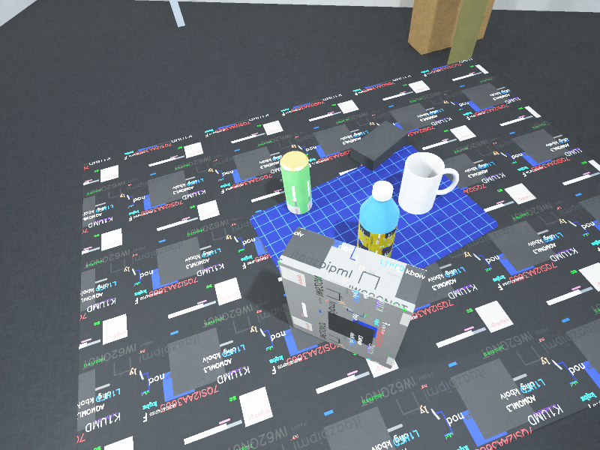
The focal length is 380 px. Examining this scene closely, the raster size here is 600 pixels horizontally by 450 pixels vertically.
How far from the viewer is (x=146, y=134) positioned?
217.7 cm

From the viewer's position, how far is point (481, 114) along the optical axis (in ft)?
3.048

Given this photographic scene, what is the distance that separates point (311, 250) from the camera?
0.473 meters

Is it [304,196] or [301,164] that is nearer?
[301,164]

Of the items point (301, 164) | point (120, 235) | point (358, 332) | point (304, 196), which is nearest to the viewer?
point (358, 332)

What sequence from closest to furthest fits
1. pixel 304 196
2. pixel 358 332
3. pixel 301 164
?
pixel 358 332 < pixel 301 164 < pixel 304 196

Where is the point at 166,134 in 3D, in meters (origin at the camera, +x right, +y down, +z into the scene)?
(-0.767, -0.518, 2.163)

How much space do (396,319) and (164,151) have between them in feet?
2.398

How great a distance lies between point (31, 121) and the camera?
7.700ft

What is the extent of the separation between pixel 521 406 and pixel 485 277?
0.210m

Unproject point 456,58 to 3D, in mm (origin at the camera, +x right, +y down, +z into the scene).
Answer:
(774, -826, 1868)

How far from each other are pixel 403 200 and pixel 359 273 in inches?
13.89

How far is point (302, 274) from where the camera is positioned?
1.526 feet

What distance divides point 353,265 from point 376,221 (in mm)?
155

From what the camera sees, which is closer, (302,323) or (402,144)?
(302,323)

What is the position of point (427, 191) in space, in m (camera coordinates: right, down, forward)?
(0.239, -0.062, 0.706)

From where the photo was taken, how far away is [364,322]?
493mm

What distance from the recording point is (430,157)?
0.720 metres

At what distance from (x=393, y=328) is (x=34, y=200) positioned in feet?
6.864

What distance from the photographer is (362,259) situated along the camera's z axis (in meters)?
0.458

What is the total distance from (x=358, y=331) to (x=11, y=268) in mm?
1798

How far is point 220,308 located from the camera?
0.674 m
